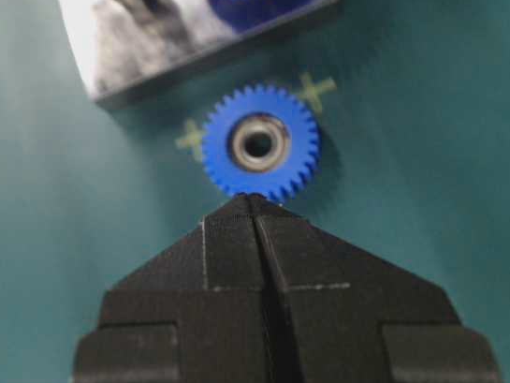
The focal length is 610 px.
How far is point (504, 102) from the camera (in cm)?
30.7
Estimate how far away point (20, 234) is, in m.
0.355
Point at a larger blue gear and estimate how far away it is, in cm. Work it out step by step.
Position in the image: (278, 184)
Opposite edges: (204, 134), (319, 150)
Span in pixels = sqrt((319 - 204)^2 + (150 - 134)^2) = 116 px
Real span ≈ 6.1 cm
Distance from the camera = focal length * real span / span in pixels = 610 * 6.1 / 116 = 32.1 cm
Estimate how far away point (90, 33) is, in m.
0.343
